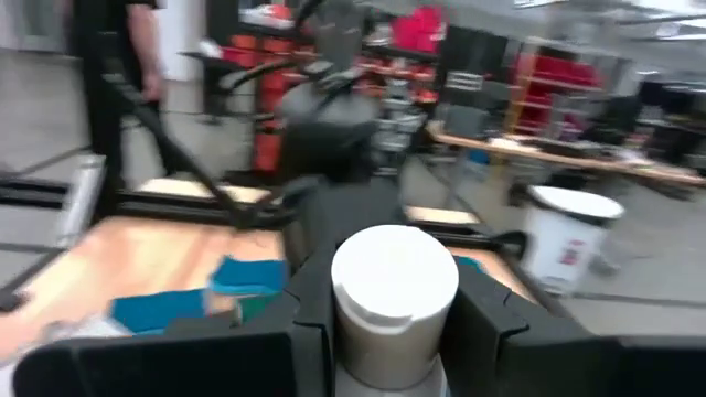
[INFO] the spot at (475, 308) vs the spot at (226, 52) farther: The spot at (226, 52)
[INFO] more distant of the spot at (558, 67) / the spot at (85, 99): The spot at (558, 67)
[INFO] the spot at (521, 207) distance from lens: 3.37 m
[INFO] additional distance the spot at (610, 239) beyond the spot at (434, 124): 0.66 m
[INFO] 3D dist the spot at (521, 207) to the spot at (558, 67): 2.08 m
